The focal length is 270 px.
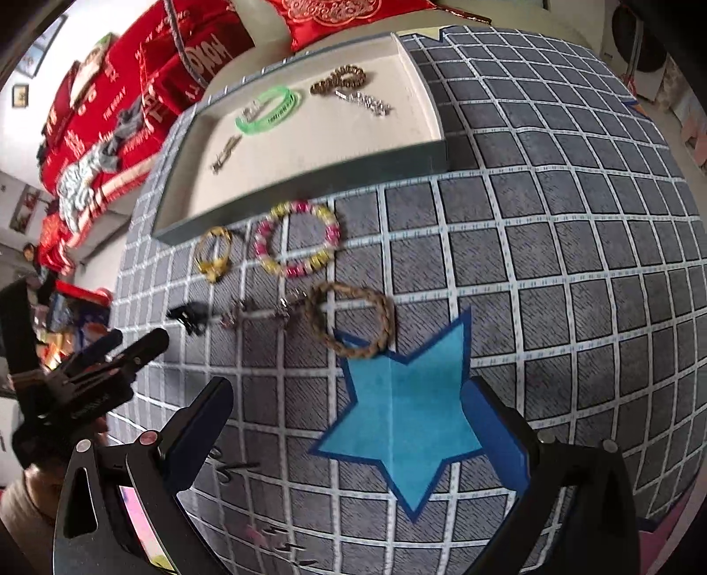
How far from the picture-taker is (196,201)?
0.854 ft

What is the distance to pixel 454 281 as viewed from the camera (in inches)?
6.15

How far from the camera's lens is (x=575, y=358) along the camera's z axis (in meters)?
0.120

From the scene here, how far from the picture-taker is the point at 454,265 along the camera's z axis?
0.158m

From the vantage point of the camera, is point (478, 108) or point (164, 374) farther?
point (164, 374)

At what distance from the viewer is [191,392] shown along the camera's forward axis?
0.212 meters

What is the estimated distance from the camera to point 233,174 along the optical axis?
24.5 cm

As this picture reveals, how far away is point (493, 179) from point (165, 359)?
336 mm

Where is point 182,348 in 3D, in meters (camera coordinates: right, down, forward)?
(-0.158, 0.045, 0.226)

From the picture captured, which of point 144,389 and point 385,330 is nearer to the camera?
point 385,330

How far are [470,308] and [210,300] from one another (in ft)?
0.684

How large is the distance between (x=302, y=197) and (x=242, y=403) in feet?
0.545

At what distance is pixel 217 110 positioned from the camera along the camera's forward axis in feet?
0.924

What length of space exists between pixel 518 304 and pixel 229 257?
227 mm

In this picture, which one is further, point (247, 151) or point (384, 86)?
point (247, 151)

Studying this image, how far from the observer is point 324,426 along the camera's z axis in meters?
0.165

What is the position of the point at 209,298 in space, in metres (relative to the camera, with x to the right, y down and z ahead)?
(-0.123, -0.003, 0.223)

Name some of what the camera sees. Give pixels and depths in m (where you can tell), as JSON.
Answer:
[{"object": "shallow beige tray", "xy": [309, 176], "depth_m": 0.173}, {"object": "braided brown bracelet", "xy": [351, 320]}, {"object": "pink-yellow bead bracelet", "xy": [296, 246]}, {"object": "yellow hair tie", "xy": [214, 256]}, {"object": "green bangle", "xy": [269, 110]}]
